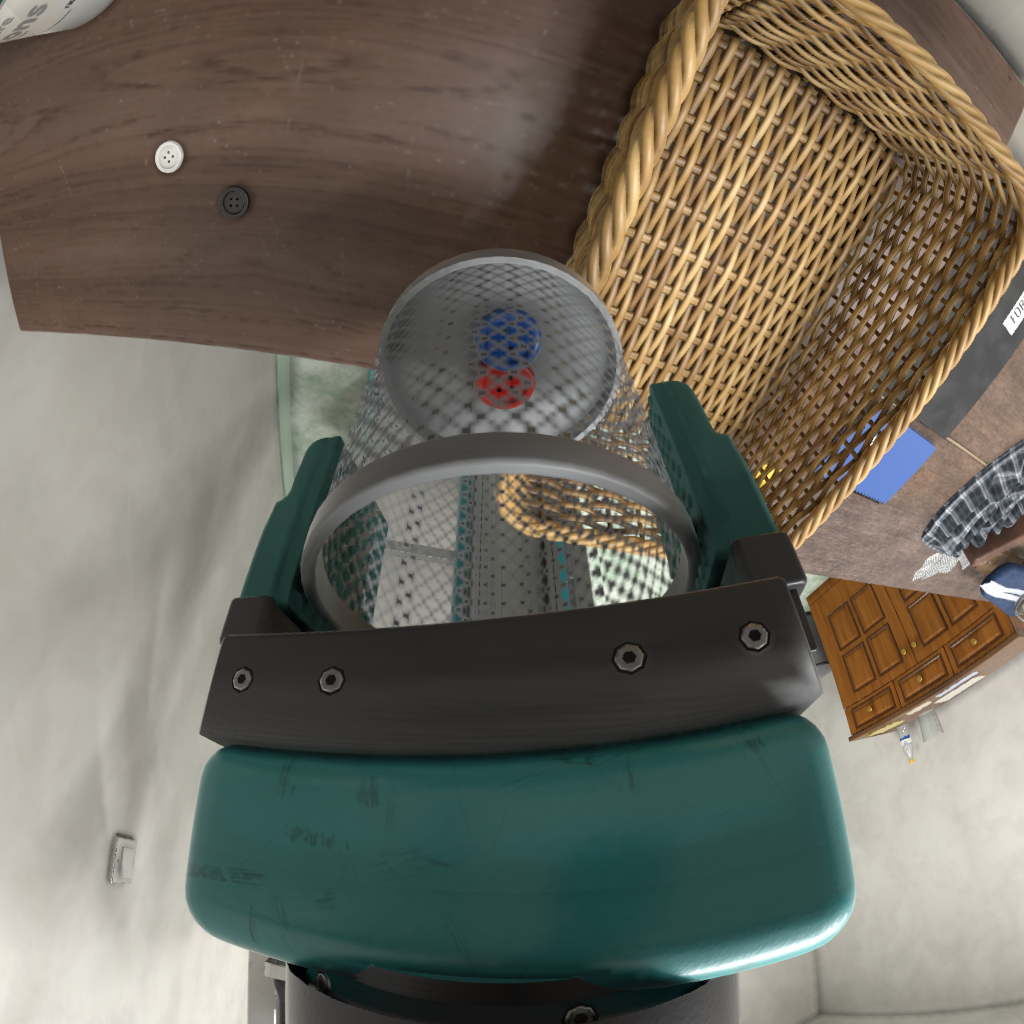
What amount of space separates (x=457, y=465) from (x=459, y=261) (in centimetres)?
8.9

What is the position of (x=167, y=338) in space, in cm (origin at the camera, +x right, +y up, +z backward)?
(-25.3, 12.8, -27.8)

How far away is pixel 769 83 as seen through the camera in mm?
166

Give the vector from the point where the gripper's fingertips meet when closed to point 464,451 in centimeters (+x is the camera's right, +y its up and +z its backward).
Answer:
(-0.4, -0.5, 6.3)

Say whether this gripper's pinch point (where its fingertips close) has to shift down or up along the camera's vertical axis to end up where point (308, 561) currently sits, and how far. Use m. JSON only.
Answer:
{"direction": "down", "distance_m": 0.023}

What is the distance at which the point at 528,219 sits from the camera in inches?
9.52

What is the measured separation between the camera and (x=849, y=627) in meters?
1.984

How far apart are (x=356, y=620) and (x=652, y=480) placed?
0.076 m

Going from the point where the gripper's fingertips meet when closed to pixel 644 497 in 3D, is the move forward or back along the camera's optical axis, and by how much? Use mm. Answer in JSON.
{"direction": "back", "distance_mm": 58}

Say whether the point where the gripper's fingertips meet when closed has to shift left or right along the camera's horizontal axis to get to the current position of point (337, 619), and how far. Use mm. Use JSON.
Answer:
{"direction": "left", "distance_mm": 37}

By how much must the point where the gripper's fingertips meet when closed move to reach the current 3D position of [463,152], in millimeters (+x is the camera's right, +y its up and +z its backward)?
(-24, 180, -80)

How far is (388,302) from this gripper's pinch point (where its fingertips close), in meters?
0.203

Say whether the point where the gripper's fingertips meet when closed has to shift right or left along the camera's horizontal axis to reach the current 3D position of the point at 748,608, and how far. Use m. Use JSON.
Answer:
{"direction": "right", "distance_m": 0.036}

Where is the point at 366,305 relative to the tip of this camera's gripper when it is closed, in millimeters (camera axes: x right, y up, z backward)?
(-90, 117, -148)

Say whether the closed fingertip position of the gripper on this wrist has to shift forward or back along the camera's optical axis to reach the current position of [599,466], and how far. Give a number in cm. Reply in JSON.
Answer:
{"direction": "back", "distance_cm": 6.1}

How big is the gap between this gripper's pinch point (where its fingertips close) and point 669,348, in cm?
22.1

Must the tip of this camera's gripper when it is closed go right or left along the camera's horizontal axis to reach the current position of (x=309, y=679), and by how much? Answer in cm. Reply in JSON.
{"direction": "left", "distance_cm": 2.8}

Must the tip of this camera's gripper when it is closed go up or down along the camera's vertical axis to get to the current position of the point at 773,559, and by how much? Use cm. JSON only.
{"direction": "down", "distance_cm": 2.2}

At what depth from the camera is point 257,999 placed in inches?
12.87
